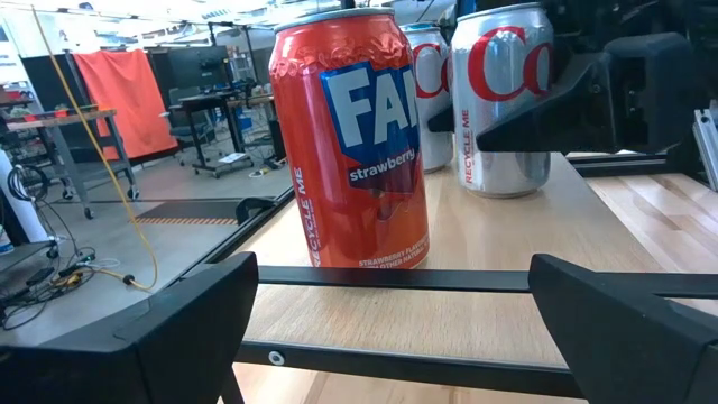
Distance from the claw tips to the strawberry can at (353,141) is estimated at 8.4 cm.
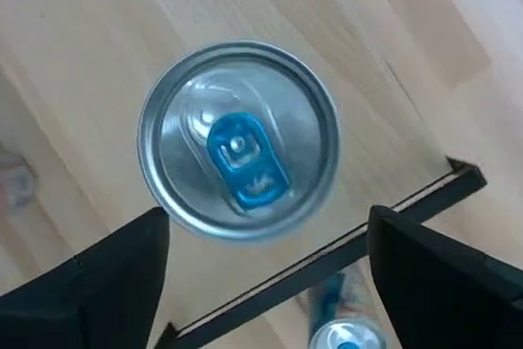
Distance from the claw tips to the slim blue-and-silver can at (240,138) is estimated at 12.3 cm.
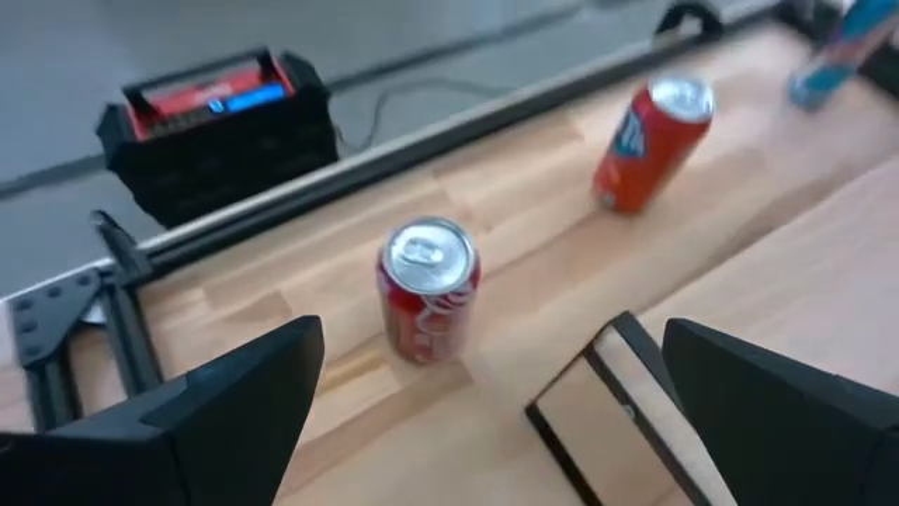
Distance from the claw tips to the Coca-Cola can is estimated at 15.0 cm.
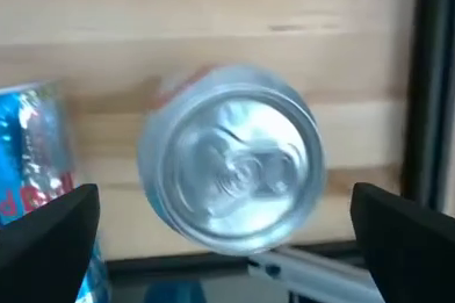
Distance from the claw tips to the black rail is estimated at 22.1 cm.
